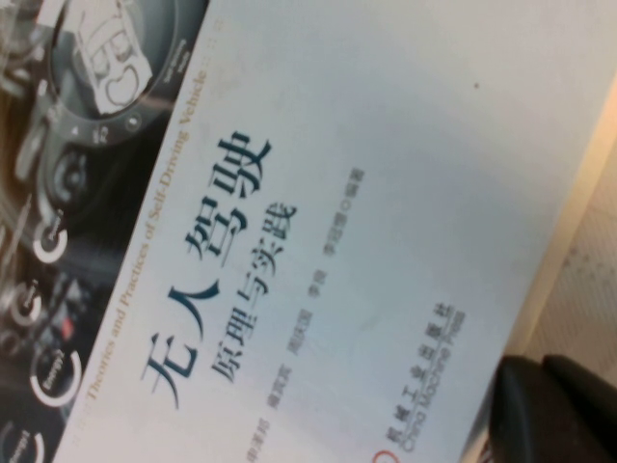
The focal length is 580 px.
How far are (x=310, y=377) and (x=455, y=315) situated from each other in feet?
0.11

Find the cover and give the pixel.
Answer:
[289, 193]

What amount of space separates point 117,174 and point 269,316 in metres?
0.06

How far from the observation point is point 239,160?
13.7 cm

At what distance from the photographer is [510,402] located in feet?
0.34

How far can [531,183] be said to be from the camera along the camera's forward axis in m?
0.11

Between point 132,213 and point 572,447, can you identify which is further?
point 132,213

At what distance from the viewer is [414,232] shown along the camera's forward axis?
4.66 inches

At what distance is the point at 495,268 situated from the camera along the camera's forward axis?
11.2 centimetres

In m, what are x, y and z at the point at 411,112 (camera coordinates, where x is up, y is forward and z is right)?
(0.027, 0.120, 0.021)

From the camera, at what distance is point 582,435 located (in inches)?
3.36

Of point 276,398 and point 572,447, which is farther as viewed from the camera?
point 276,398

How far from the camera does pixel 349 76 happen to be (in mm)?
126

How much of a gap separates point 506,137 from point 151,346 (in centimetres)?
9.6

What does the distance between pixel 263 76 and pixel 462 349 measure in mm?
75

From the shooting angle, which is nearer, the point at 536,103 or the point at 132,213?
the point at 536,103

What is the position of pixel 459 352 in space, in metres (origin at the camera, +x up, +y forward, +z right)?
(-0.021, 0.114, 0.030)

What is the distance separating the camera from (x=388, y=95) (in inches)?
4.81
